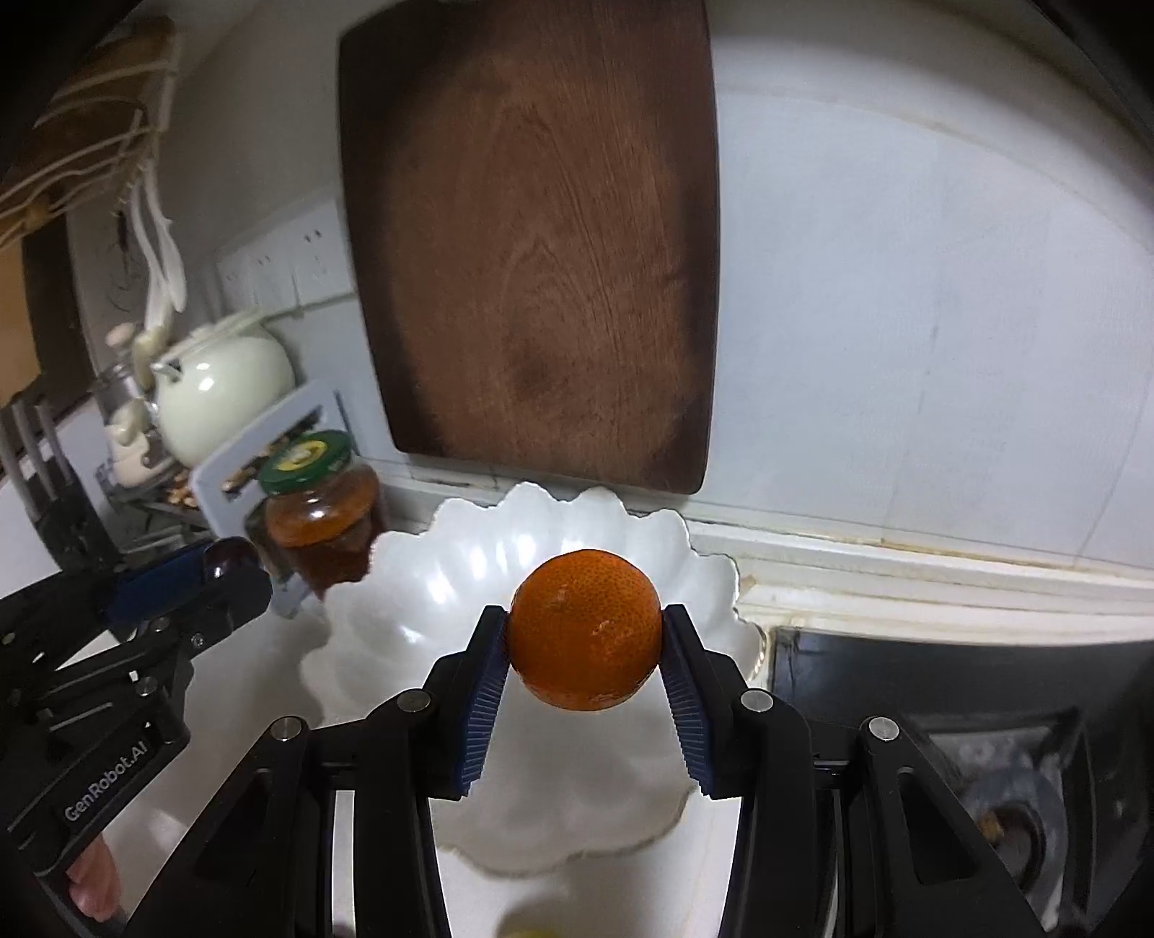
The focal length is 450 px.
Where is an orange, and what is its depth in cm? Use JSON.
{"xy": [583, 630], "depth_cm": 10.4}
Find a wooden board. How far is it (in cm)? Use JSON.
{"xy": [531, 151], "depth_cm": 20.0}
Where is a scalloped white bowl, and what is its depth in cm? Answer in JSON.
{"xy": [567, 783], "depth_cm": 22.4}
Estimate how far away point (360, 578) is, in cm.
31.5
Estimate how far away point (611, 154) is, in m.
0.190
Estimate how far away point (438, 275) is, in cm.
26.7
